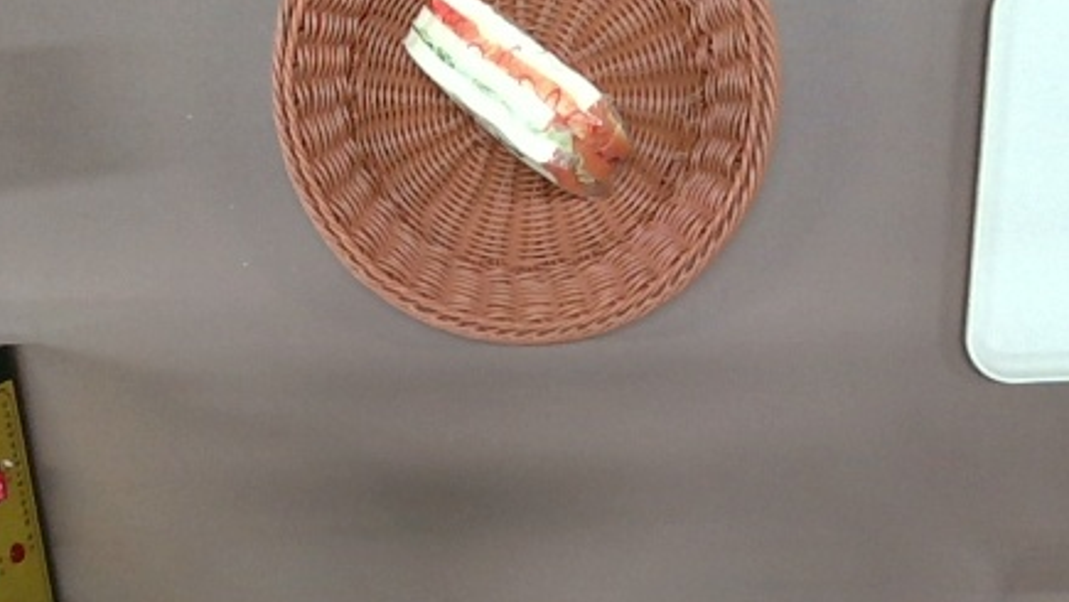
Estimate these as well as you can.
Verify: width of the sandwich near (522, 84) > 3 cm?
yes
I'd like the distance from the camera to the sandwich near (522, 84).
50.1 cm
